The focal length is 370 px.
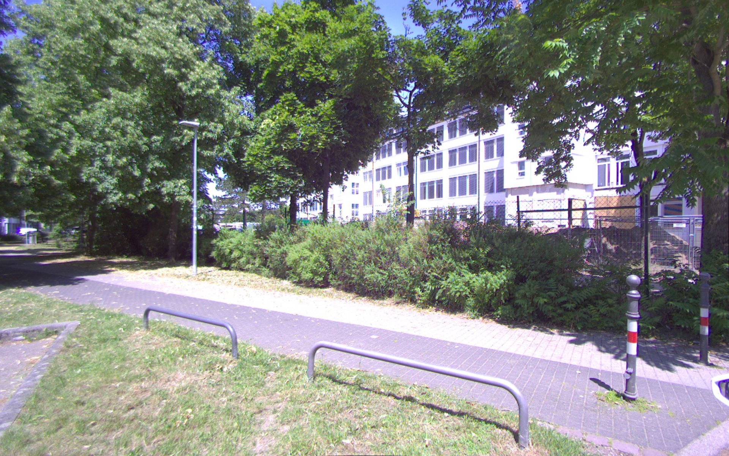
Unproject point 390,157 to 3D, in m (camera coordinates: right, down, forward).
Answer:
(4.17, -12.52, 66.07)

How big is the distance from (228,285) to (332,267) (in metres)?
2.66

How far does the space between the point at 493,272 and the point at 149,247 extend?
56.1 feet

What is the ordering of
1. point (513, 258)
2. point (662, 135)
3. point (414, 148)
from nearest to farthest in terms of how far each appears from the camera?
1. point (662, 135)
2. point (513, 258)
3. point (414, 148)

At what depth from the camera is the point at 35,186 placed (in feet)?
34.8

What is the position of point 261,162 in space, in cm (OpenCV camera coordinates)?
(-309, -192, 1093)

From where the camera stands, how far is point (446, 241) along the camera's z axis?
8093 mm

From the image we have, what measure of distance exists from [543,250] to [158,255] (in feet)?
58.3

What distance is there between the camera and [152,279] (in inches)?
413

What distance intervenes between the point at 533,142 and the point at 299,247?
19.6 feet

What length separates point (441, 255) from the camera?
279 inches

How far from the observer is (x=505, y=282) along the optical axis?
252 inches

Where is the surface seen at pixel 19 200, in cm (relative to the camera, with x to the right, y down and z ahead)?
(-885, -74, 950)

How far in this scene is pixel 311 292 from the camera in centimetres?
858

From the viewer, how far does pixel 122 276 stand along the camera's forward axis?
10.9 m

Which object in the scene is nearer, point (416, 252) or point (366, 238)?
point (416, 252)

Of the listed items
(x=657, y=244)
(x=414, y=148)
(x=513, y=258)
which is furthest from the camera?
(x=657, y=244)

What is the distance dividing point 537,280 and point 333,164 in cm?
1167

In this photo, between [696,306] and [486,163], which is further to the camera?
[486,163]

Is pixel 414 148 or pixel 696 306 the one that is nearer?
pixel 696 306

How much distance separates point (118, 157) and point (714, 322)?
47.4ft

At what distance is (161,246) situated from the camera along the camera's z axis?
18905 mm

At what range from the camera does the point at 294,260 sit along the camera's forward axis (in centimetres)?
979
